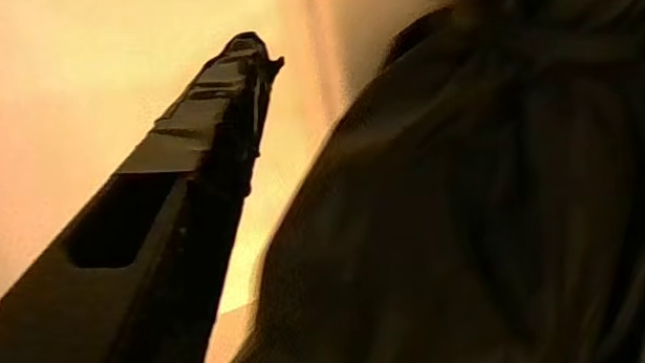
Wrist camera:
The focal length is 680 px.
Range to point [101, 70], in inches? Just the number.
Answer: 12.4
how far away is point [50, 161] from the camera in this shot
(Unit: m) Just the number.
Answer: 0.342
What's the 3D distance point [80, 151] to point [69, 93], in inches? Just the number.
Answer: 1.3
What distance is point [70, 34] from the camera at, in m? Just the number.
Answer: 0.302
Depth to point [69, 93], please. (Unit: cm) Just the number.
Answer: 32.1
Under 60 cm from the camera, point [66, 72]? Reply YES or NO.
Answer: YES
